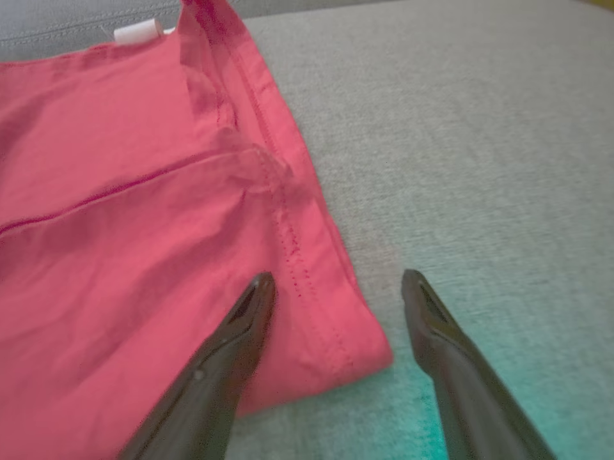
What's the camera's distance to the red fabric located at (83, 256)? Answer: approx. 10.9 cm
Ranking the spot at pixel (213, 287) and the spot at pixel (525, 48) by distance from the camera, which comes out farther? Answer: the spot at pixel (525, 48)
What's the front-to-back distance from the spot at pixel (568, 187) to the spot at pixel (217, 99), relative to the camera? Answer: approx. 3.2 cm
Please tell me the depth of the spot at pixel (294, 99) as seen from the camera. Answer: approx. 16.8 cm
Am I right that the spot at pixel (108, 402) is closer to the camera than the spot at pixel (549, 164), or not? Yes or no? Answer: yes
need distance the spot at pixel (213, 287) to the red fabric located at (83, 256) Answer: approx. 4.6 cm
How far from the spot at pixel (294, 99) is the spot at pixel (549, 164)? Answer: approx. 12.5 cm
